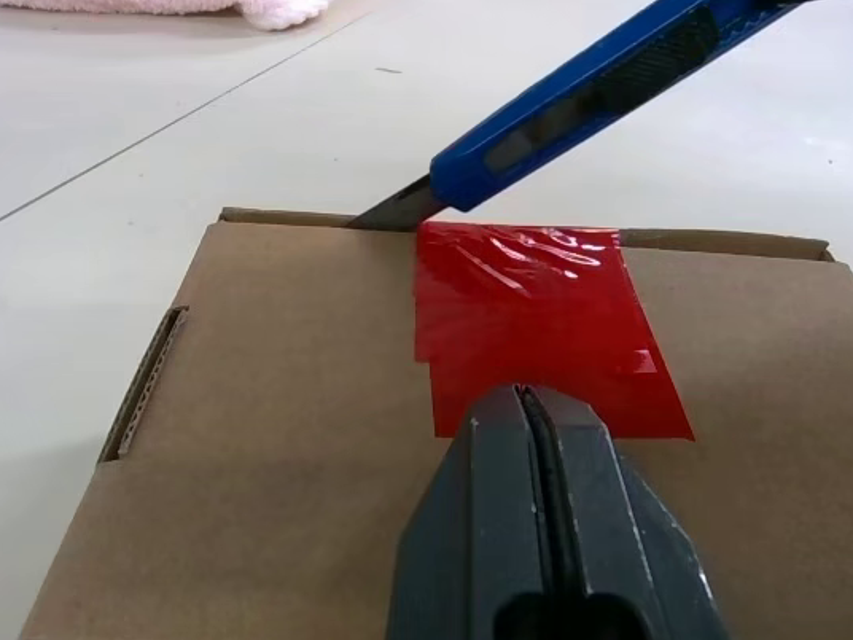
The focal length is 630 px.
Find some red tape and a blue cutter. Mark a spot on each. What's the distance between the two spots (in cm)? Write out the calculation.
Red tape: pixel (537, 325), depth ≈ 12.3 cm
Blue cutter: pixel (608, 88), depth ≈ 11.2 cm
Gap across the image ≈ 4.4 cm
Depth gap = 12.3 - 11.2 = 1.1 cm
Straight-line distance = sqrt(gap across the image^2 + depth gap^2) = sqrt(4.4^2 + 1.1^2) = 4.5 cm
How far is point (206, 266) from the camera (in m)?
0.130
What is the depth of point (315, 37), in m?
0.328
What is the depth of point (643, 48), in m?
0.108
